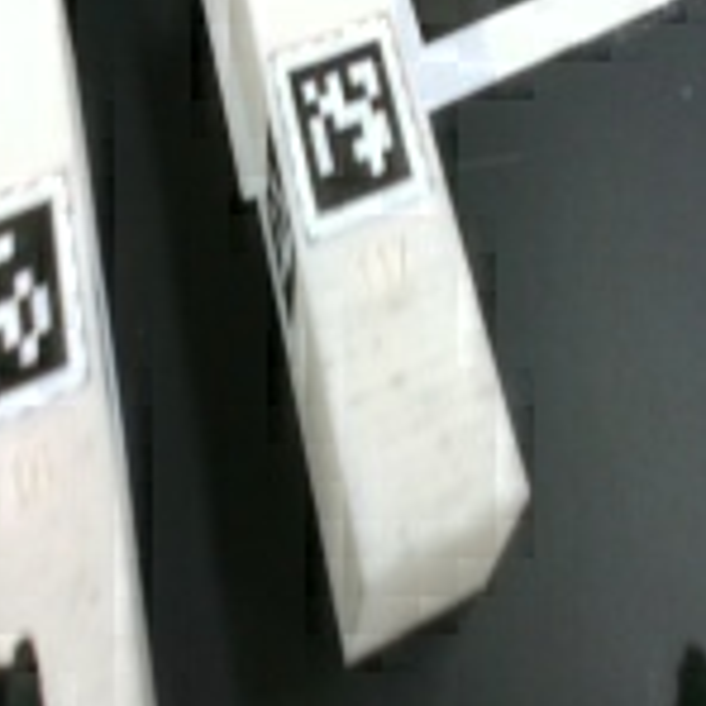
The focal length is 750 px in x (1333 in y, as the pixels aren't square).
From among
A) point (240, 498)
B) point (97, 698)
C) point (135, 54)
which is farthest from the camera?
point (135, 54)

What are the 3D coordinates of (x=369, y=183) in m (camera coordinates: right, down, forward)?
(0.003, -0.018, 0.143)

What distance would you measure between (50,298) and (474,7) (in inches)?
4.57

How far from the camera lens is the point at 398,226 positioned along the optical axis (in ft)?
0.463

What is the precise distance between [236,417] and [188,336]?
0.015 metres

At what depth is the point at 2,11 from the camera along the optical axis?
0.477ft

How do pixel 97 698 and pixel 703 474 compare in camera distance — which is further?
pixel 703 474

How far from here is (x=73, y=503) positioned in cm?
12.2

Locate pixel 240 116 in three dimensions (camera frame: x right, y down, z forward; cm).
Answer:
(-2.7, -3.2, 17.8)

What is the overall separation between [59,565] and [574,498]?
0.342 feet

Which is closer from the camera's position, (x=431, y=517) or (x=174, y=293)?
(x=431, y=517)

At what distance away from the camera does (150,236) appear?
6.66 inches

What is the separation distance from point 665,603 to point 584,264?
0.046 meters

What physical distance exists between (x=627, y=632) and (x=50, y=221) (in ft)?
0.399

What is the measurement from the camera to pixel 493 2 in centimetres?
19.7

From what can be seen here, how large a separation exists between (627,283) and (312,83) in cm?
8.1

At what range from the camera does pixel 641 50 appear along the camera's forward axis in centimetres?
19.8

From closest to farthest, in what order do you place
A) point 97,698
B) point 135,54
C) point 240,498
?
point 97,698 < point 240,498 < point 135,54

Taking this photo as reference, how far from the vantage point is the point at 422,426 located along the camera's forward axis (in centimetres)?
13.1

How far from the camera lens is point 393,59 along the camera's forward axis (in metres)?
0.151

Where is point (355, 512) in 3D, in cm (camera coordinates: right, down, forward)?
(0.0, 1.5, 12.6)

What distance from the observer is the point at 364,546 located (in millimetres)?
125

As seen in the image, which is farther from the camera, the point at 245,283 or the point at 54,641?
the point at 245,283
